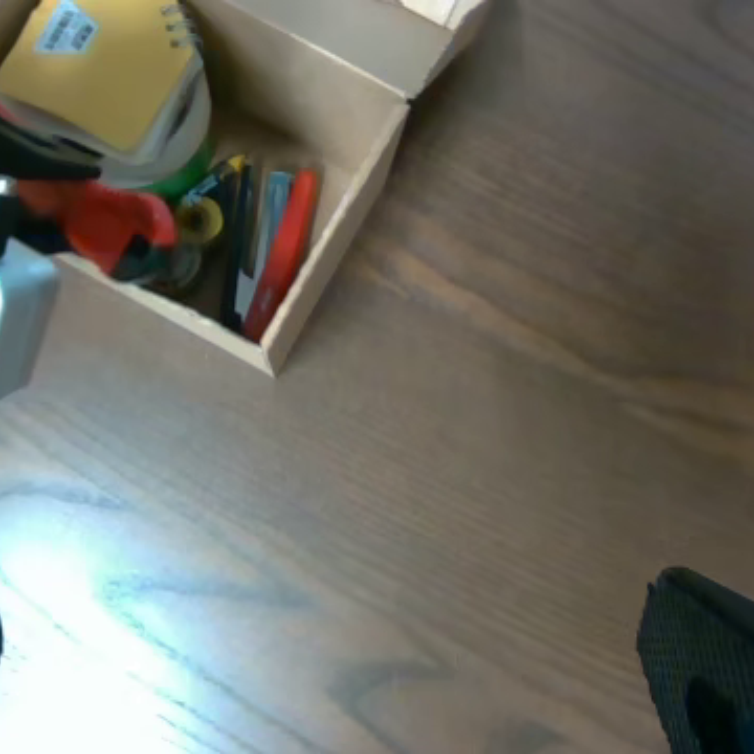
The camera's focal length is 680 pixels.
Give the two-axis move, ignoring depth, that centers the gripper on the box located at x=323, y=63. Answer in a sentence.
The lateral and vertical move bringing the gripper in line with the box is 0.2 cm to the right and 7.1 cm up.

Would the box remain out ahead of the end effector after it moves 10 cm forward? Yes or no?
Yes.

